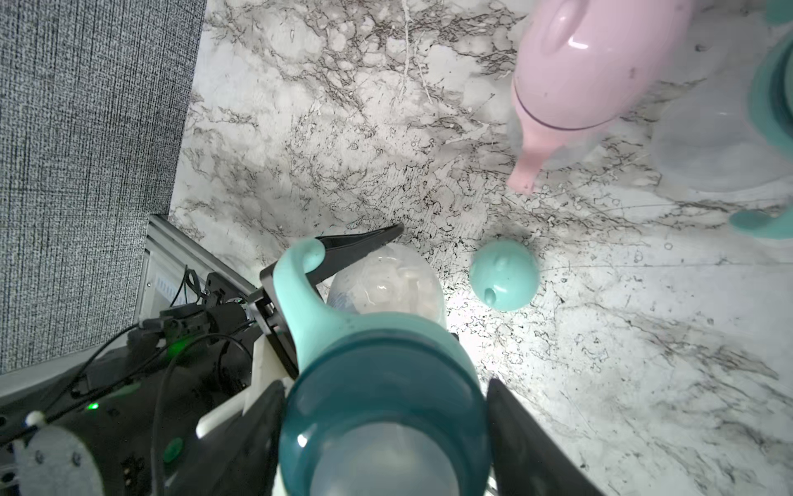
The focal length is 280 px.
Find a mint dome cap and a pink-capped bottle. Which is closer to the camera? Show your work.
Mint dome cap: at (504, 275), depth ≈ 25.9 cm
Pink-capped bottle: at (587, 72), depth ≈ 12.2 cm
Compare the depths: 12.2 < 25.9
Closer to the camera: pink-capped bottle
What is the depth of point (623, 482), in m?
0.269
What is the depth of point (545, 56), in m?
0.128
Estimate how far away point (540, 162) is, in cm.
18.7
